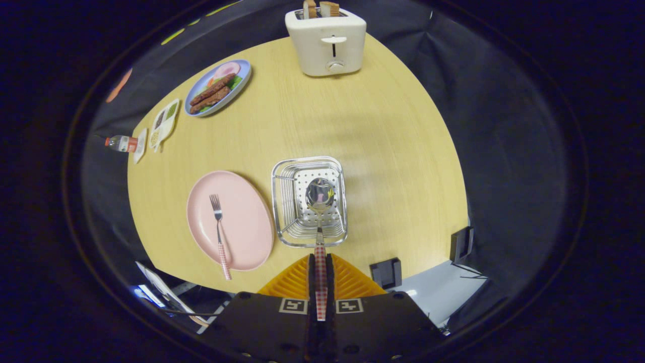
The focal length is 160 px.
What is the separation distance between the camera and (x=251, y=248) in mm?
258

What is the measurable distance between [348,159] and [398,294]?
23.9 cm

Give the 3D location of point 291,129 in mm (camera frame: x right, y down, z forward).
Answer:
(-64, -113, 271)

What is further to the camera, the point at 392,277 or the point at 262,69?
the point at 262,69

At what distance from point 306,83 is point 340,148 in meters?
0.183

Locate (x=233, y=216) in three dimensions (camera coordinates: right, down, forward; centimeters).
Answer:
(-17.4, 6.8, 26.2)

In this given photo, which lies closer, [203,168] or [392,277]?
[392,277]

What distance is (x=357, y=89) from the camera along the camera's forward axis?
0.272 meters

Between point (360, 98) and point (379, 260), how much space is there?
36.2cm

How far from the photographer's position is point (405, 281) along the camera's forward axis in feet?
1.011

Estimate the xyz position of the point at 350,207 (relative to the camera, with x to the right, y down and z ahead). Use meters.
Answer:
(0.040, 0.044, 0.267)

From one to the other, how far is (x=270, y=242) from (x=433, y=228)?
1.023 ft

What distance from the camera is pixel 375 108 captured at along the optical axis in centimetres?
27.2

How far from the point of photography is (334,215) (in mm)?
263

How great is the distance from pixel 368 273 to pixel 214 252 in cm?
31.8

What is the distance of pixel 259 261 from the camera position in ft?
0.801

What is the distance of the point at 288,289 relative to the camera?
0.257 feet

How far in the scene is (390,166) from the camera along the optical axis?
26.9 cm

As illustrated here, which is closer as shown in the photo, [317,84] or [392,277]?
[392,277]

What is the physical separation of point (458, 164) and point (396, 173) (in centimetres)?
17.0

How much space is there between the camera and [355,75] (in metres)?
0.273
